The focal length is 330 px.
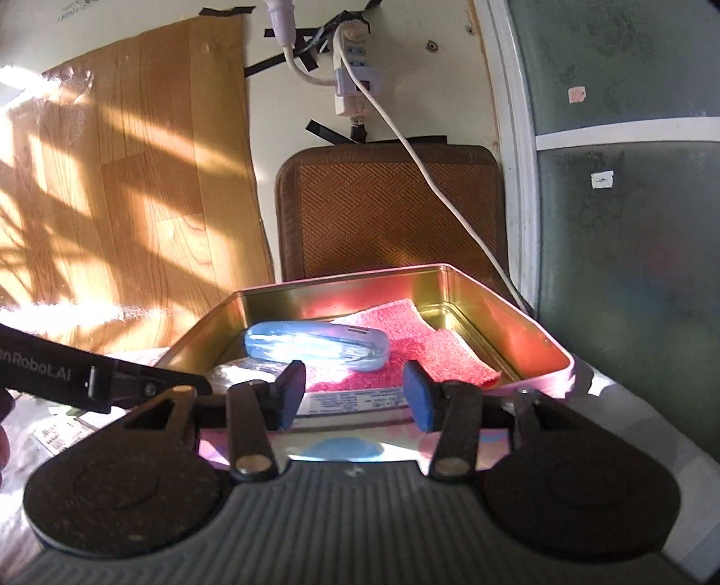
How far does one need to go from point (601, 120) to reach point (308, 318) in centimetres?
47.4

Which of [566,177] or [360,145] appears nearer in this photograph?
[566,177]

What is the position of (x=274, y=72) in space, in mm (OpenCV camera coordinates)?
(-118, -336, 435)

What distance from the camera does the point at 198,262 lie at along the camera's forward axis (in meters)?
0.497

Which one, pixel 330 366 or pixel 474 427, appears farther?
pixel 330 366

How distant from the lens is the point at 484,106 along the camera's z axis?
0.484m

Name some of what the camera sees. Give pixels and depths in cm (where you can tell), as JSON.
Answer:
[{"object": "pink tin box", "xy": [556, 356], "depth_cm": 19.3}, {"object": "blue case", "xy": [315, 344], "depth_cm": 30.4}, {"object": "pink cloth", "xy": [432, 351], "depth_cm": 32.6}, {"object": "barcoded packet", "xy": [56, 434]}, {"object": "white printed packet", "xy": [356, 401]}]

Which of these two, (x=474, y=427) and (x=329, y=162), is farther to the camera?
(x=329, y=162)

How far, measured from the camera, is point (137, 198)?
0.452m

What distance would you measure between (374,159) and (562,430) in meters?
0.463

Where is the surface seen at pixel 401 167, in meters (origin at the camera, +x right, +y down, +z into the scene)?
(0.076, -0.179, 0.470)

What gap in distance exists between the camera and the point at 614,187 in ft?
0.952

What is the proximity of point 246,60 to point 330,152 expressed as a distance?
0.216m

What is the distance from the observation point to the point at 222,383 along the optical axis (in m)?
0.269

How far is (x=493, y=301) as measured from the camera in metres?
0.314

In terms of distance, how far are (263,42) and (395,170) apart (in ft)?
1.006

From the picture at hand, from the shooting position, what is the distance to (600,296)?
0.347 metres

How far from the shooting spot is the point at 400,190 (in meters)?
0.478
